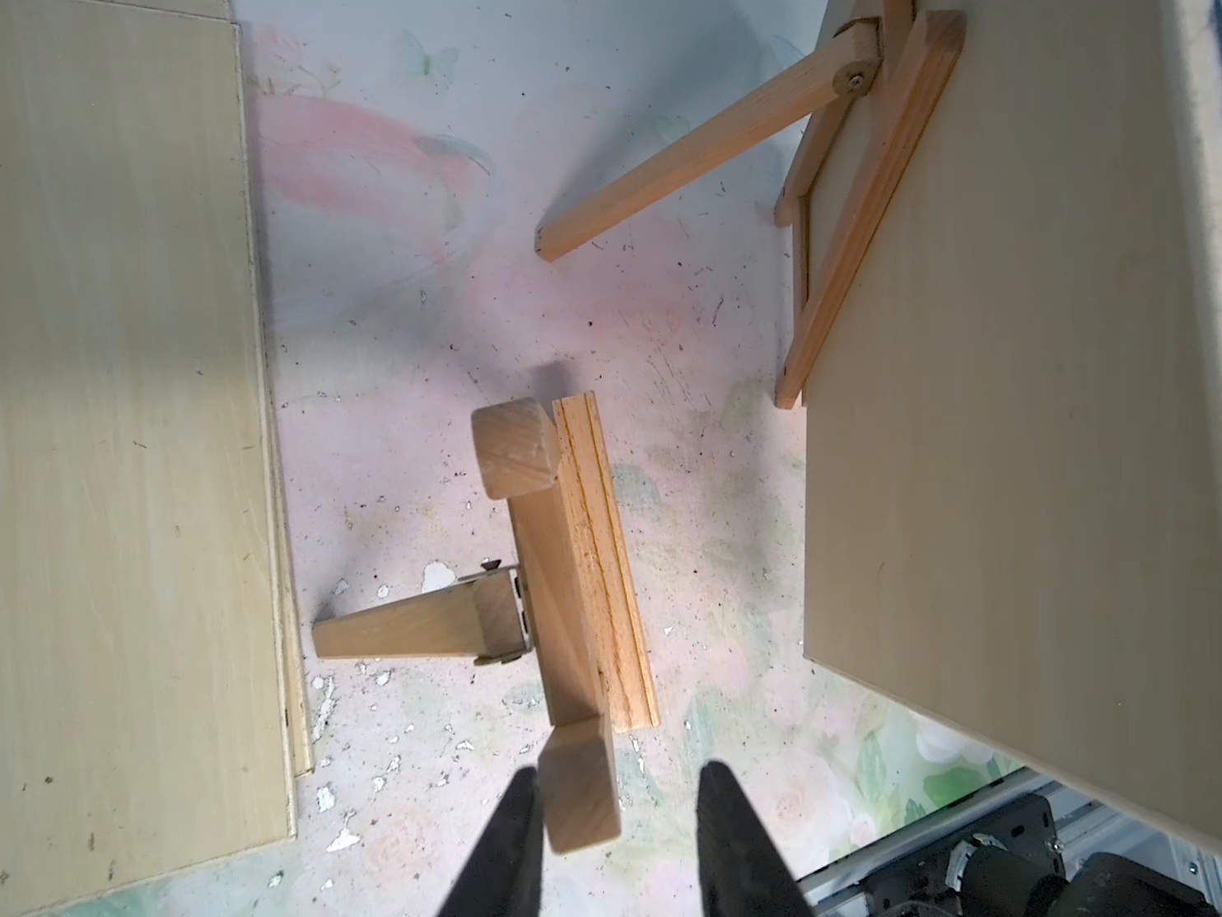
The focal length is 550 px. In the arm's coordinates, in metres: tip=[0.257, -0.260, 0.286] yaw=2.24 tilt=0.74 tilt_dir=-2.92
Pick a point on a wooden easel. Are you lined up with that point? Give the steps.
Wooden easel: at (543, 461)
Spot straight below the gripper: (591, 745)
Offset right in the picture: about -0.012 m
Offset up in the picture: about 0.053 m
Picture right, in the arm's axes = (cos(yaw), sin(yaw)) = (cos(2.24), sin(2.24)) = (-0.620, 0.784)
Picture up, in the arm's axes = (-sin(yaw), cos(yaw)) = (-0.784, -0.620)
Move = offset right * picture right + offset up * picture up = -0.012 * (-0.620, 0.784) + 0.053 * (-0.784, -0.620) = (-0.034, -0.042) m
Goal = tip + move = (0.257, -0.260) + (-0.034, -0.042) = (0.223, -0.302) m
Length of the move = sqrt((-0.034)^2 + (-0.042)^2) = 0.054 m
Lined up (within 0.02 m)? 0.054 >= 0.02, so no
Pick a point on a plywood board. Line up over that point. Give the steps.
Plywood board: at (71, 736)
Spot straight below the gripper: (591, 745)
Offset right in the picture: about -0.185 m
Offset up in the picture: about -0.044 m
Picture right, in the arm's axes = (cos(yaw), sin(yaw)) = (cos(2.24), sin(2.24)) = (-0.620, 0.784)
Picture up, in the arm's axes = (-sin(yaw), cos(yaw)) = (-0.784, -0.620)
Move = offset right * picture right + offset up * picture up = -0.185 * (-0.620, 0.784) + (-0.044) * (-0.784, -0.620) = (0.149, -0.118) m
Goal = tip + move = (0.257, -0.260) + (0.149, -0.118) = (0.406, -0.378) m
Length of the move = sqrt(0.149^2 + (-0.118)^2) = 0.190 m
Lined up before the move (within 0.02 m)? 0.190 >= 0.02, so no
